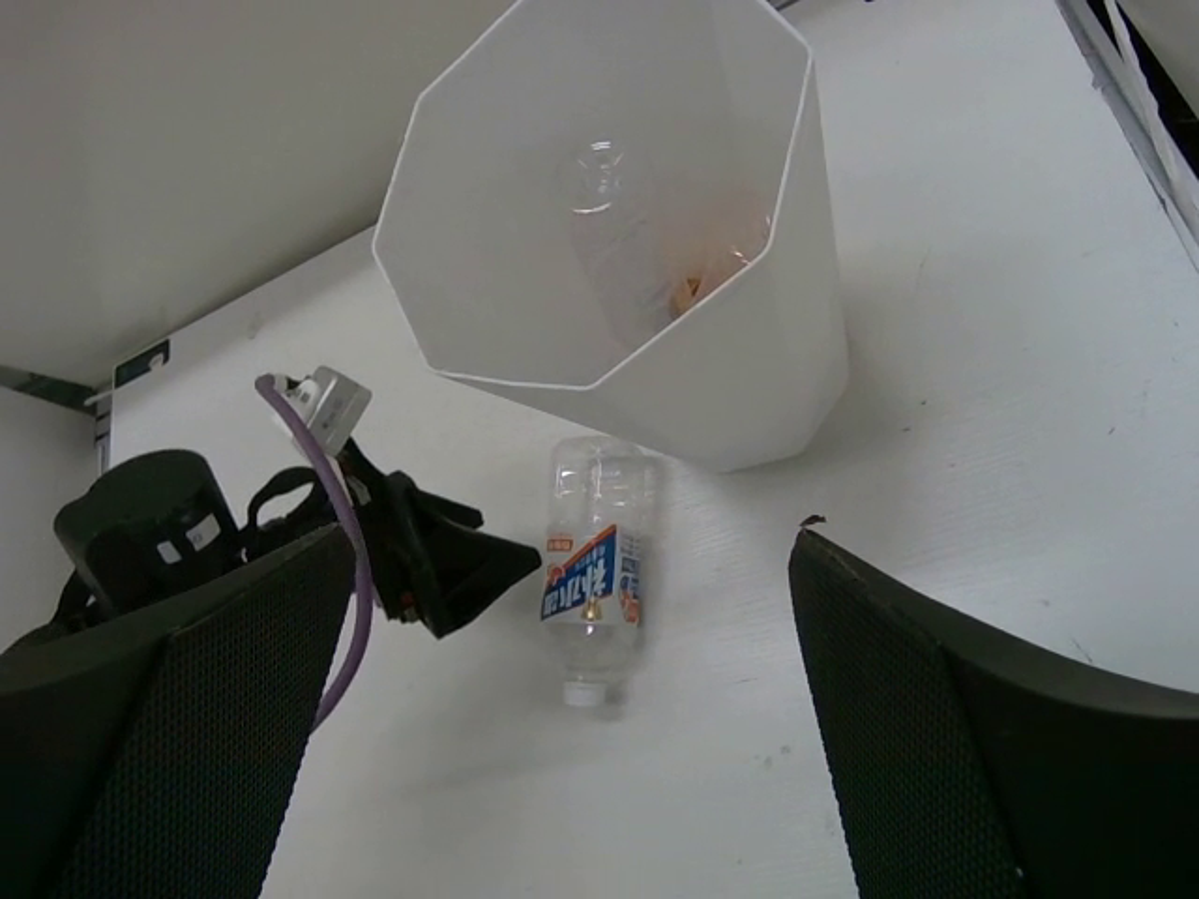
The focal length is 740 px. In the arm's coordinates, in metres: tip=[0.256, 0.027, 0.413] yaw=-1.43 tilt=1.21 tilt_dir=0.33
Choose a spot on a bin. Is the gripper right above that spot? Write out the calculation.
Bin: pixel (705, 85)
Going straight down, the gripper lands at: (861, 634)
Error right in the picture ≈ -0.024 m
Error up in the picture ≈ 0.280 m
Picture right, in the arm's axes = (cos(yaw), sin(yaw)) = (cos(-1.43), sin(-1.43)) = (0.140, -0.990)
Picture up, in the arm's axes = (-sin(yaw), cos(yaw)) = (0.990, 0.140)
Move = error right · picture right + error up · picture up = -0.024 · (0.140, -0.990) + 0.280 · (0.990, 0.140) = (0.274, 0.063) m
New position = tip + move = (0.256, 0.027) + (0.274, 0.063) = (0.530, 0.090) m
Length of the move = √(0.274² + 0.063²) = 0.281 m
Lined up (within 0.02 m)? 0.281 ≥ 0.02, so no
